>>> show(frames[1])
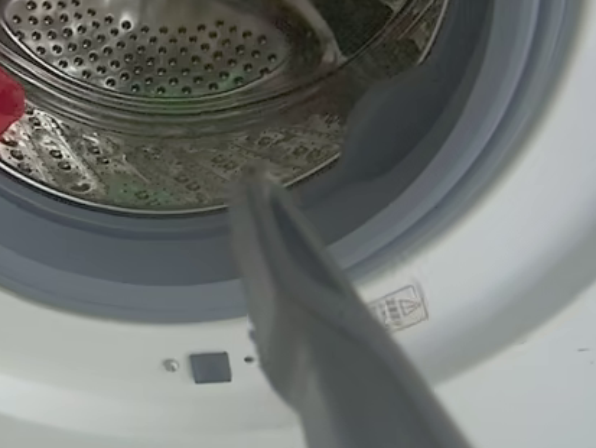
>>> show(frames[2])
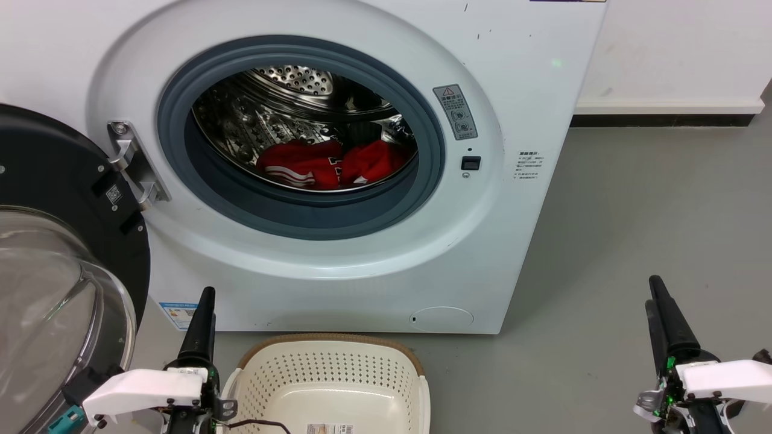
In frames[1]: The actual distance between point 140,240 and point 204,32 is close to 36.5 cm.
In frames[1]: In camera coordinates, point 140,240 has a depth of 42.8 cm.
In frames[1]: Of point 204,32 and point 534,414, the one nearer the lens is point 534,414.
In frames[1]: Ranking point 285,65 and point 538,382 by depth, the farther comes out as point 285,65.
